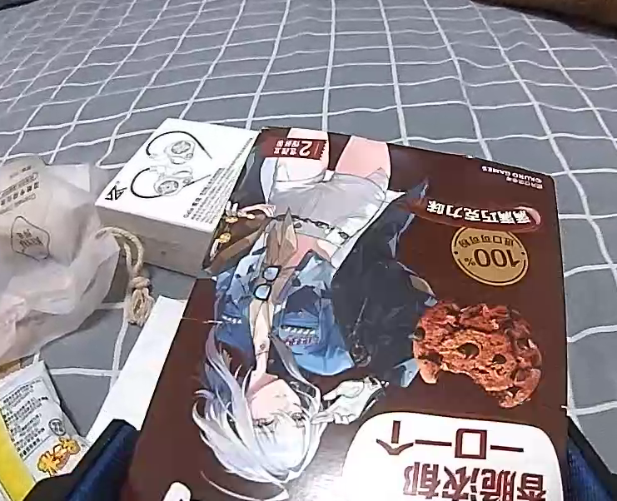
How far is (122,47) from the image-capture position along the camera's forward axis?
0.476m

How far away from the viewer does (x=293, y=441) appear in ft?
0.311

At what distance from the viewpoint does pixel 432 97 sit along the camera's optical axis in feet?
1.131

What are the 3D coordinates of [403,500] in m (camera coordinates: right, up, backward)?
(0.017, -0.047, -0.086)

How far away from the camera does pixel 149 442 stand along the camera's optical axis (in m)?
0.096

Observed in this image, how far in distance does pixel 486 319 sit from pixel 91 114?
0.367 metres

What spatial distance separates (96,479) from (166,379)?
0.027 meters

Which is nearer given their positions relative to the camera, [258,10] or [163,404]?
[163,404]

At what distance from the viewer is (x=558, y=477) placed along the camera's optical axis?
86mm

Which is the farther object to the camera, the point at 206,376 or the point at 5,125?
the point at 5,125

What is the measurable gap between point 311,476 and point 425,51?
392 millimetres

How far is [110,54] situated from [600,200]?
17.92 inches

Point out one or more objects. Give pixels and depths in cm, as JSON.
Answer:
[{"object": "yellow wrapper", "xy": [0, 445], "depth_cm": 16.9}, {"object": "brown cookie box", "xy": [358, 412], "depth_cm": 9.7}]

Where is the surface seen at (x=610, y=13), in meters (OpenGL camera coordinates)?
(0.296, 0.246, -0.412)

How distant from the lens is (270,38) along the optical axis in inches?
17.62

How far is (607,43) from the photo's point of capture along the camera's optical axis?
414 millimetres

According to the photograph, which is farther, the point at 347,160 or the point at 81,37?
the point at 81,37

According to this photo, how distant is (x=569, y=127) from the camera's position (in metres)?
0.314
